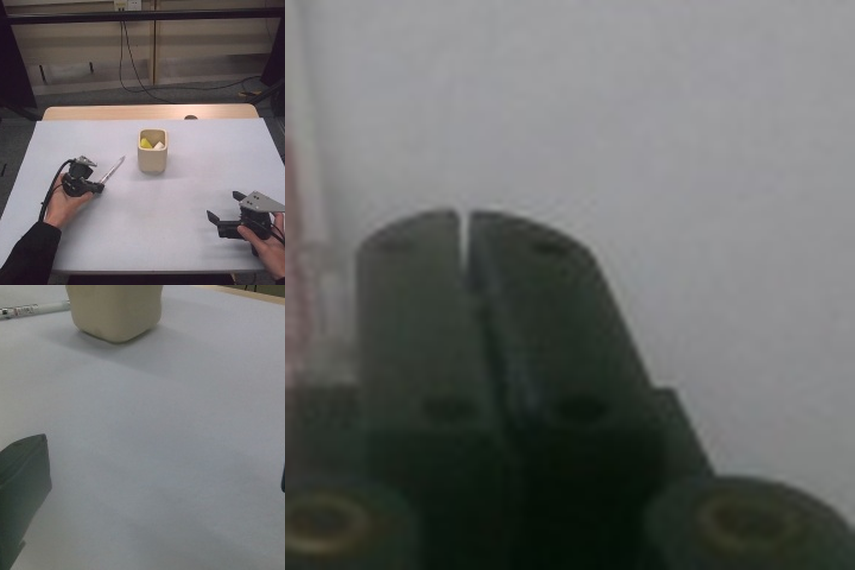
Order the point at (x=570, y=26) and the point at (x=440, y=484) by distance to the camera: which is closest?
the point at (x=440, y=484)
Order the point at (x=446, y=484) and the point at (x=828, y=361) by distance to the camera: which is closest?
the point at (x=446, y=484)
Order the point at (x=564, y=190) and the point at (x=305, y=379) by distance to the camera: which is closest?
the point at (x=305, y=379)
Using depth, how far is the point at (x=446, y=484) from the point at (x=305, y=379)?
2.6 cm
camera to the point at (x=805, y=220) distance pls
12.9 cm
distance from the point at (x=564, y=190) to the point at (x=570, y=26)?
1.8 cm
